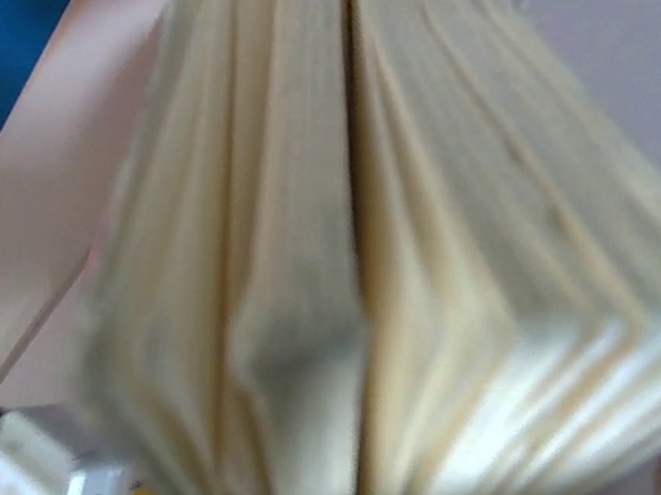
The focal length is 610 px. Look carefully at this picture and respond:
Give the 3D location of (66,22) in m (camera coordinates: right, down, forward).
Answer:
(-0.219, -0.186, 0.510)

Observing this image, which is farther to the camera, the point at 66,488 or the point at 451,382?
the point at 66,488

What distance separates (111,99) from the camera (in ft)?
1.89

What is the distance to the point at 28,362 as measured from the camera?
0.74 meters

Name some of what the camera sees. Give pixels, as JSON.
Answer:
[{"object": "book", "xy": [375, 306]}]

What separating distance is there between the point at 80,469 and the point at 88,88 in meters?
0.47

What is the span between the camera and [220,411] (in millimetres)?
49

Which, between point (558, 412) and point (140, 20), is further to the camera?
point (140, 20)

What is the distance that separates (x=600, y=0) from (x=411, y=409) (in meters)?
0.32

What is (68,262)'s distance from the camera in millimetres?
709

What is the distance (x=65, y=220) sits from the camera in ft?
2.18

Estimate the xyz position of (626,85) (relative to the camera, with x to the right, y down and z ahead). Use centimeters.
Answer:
(14.1, -7.7, 29.2)

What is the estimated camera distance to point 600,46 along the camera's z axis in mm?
306

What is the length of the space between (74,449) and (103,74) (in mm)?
460

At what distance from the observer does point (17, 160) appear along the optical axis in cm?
58.9

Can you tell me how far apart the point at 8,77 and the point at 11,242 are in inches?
8.12

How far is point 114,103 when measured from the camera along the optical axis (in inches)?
22.80

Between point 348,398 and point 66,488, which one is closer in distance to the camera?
point 348,398
